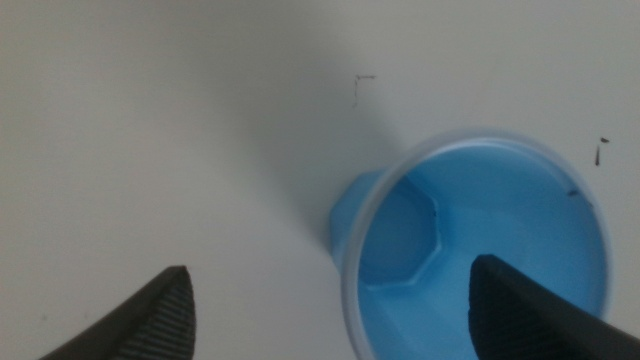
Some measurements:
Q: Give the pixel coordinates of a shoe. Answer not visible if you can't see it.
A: not visible
